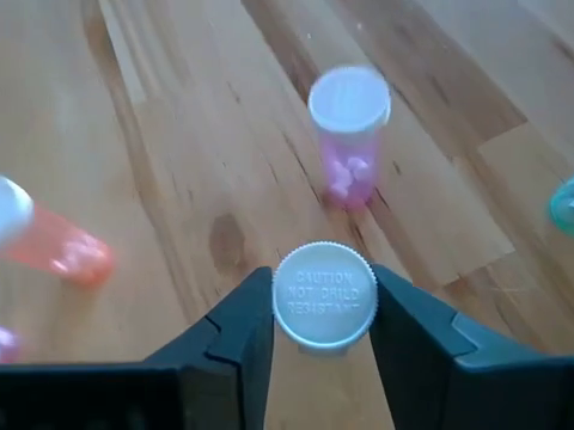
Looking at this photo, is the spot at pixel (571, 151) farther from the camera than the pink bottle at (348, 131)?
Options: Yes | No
Yes
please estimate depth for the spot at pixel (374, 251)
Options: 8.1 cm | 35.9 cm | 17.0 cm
17.0 cm
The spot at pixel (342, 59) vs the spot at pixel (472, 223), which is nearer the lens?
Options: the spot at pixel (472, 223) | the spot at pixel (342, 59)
the spot at pixel (472, 223)
